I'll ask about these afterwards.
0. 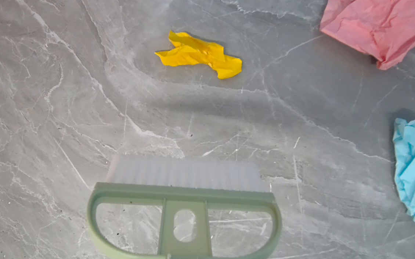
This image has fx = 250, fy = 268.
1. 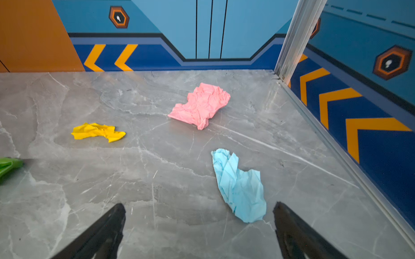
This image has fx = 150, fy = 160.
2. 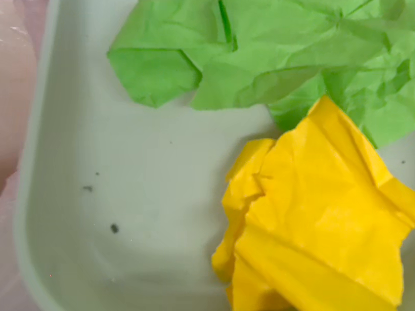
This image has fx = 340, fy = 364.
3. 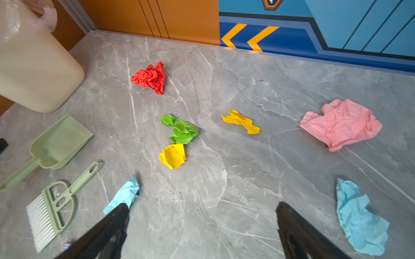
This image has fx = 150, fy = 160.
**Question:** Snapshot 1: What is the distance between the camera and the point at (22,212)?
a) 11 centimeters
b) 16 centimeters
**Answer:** b

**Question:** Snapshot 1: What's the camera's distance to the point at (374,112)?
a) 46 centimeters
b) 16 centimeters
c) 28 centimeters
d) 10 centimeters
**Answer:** c

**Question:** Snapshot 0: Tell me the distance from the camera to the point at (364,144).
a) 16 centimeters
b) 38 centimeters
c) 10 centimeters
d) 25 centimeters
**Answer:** d

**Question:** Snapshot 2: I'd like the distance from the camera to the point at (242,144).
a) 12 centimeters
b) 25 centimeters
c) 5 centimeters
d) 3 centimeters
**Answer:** a

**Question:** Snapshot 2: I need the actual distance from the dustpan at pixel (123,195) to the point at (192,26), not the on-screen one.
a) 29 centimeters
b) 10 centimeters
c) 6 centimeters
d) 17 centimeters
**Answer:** c

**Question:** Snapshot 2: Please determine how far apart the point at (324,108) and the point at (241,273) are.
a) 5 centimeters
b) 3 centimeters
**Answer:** a

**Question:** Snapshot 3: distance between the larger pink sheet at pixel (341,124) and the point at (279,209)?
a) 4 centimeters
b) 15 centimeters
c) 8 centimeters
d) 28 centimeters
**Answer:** d

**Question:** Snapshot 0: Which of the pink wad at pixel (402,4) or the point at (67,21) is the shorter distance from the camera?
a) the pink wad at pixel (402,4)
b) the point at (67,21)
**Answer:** a

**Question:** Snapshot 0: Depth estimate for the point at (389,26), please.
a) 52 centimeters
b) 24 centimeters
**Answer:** b

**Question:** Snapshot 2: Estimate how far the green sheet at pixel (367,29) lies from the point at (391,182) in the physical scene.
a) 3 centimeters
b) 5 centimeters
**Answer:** b

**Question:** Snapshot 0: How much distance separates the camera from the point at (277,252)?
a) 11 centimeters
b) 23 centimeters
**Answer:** b

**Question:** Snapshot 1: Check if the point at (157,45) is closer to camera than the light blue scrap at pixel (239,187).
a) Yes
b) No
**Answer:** b

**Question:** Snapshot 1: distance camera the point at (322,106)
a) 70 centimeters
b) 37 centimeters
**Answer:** b

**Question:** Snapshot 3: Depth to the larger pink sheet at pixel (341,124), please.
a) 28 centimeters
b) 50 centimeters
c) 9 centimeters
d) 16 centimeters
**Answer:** a

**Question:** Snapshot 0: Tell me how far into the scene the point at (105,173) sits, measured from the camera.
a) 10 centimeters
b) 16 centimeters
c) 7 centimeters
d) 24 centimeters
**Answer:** d

